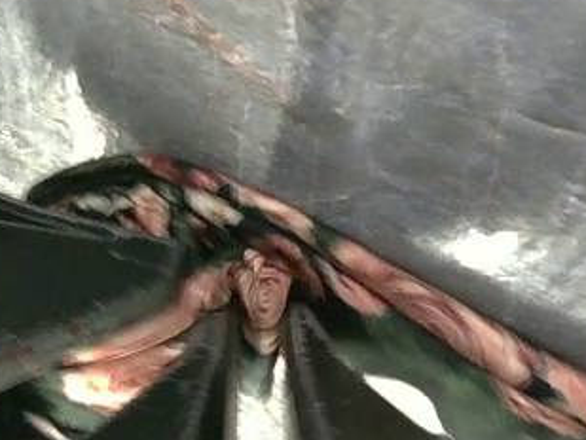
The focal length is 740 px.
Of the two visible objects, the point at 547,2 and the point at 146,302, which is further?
the point at 146,302

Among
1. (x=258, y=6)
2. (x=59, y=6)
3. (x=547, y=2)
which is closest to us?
(x=547, y=2)

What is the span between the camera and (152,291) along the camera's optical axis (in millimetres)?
133

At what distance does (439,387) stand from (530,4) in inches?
3.14

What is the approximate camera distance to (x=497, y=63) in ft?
0.334

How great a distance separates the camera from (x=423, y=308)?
0.139 m

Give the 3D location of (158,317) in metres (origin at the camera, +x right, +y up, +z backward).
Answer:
(-0.025, -0.018, -0.134)

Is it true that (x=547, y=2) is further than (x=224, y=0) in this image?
No

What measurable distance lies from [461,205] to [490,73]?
26 millimetres

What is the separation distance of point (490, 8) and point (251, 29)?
39 millimetres

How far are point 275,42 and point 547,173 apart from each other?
0.151ft

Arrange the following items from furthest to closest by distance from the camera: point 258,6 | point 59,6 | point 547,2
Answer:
1. point 59,6
2. point 258,6
3. point 547,2

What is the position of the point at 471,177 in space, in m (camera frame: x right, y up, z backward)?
(0.028, 0.007, -0.118)

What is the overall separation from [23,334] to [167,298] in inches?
1.03

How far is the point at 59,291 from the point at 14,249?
0.013 meters

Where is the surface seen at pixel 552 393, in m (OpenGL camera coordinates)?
(0.047, -0.032, -0.136)

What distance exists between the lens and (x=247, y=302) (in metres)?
0.149

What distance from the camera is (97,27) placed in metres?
0.134

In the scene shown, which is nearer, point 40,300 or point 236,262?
point 40,300

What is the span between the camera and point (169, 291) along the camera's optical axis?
0.135 m

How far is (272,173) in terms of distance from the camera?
13.9cm

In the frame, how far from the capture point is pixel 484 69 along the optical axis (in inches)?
4.07

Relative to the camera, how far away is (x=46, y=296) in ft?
0.419
